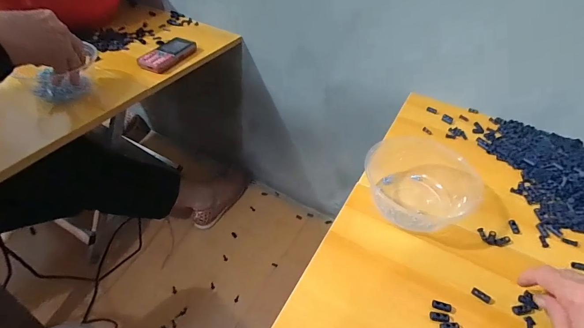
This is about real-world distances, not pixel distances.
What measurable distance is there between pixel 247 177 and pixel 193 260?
31.6 cm

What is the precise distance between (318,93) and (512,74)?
37.6 cm

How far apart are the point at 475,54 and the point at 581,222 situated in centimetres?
32.7

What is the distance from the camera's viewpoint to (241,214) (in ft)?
3.30

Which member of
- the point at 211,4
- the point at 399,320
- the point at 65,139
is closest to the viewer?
the point at 399,320

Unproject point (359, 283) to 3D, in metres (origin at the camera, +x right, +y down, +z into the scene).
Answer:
(0.071, 0.126, 0.345)

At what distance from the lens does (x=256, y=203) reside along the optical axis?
40.97 inches

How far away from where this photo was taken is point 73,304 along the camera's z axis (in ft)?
2.65

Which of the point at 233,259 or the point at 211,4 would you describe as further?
the point at 233,259

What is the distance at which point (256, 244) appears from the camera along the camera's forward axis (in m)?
0.93

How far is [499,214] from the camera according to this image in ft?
1.42

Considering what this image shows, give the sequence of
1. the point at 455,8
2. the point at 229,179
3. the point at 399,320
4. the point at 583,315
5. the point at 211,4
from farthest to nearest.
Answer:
1. the point at 229,179
2. the point at 211,4
3. the point at 455,8
4. the point at 399,320
5. the point at 583,315

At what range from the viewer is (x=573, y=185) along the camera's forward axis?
463 mm

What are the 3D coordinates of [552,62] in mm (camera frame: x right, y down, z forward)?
(424, -165, 533)

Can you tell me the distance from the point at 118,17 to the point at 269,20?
0.37 metres

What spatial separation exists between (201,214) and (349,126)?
19.09 inches

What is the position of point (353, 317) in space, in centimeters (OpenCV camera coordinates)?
(6.2, 15.3, 32.6)

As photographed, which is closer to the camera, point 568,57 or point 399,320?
point 399,320

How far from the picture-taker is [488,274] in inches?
14.54

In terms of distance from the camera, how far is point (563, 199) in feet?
1.48

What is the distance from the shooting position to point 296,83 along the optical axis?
0.78m

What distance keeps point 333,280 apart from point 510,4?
1.758ft

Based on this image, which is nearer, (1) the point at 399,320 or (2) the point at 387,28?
(1) the point at 399,320
